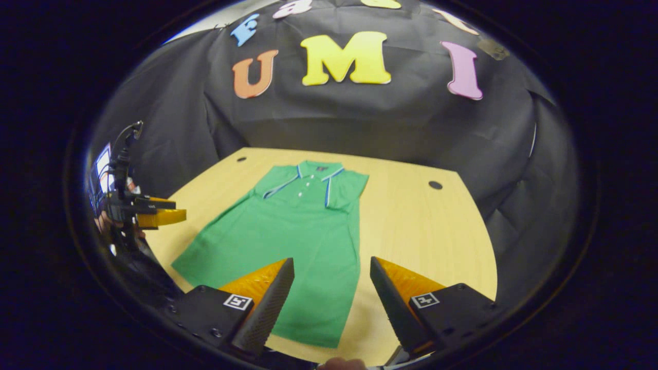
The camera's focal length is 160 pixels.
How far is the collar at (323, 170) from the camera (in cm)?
60.3
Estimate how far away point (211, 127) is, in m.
0.726
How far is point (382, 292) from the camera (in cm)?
9.7
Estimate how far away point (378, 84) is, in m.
0.457
